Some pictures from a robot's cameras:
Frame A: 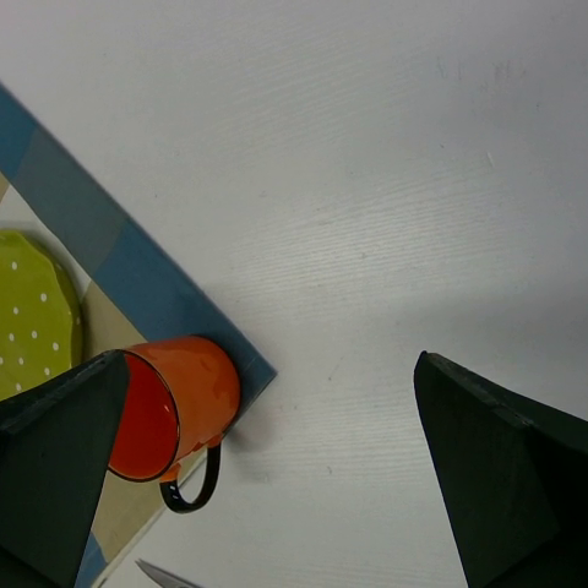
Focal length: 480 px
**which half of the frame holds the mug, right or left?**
left

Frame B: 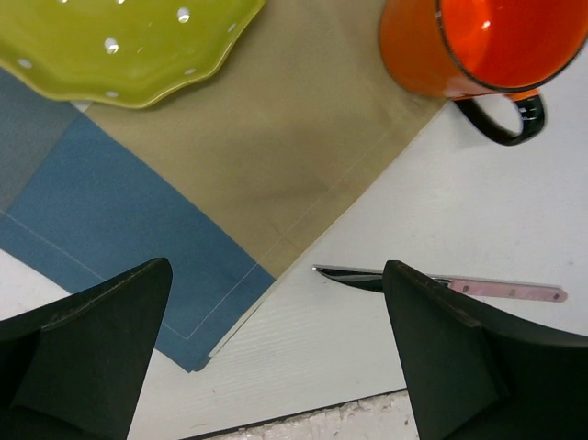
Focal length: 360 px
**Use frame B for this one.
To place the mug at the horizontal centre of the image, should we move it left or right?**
left

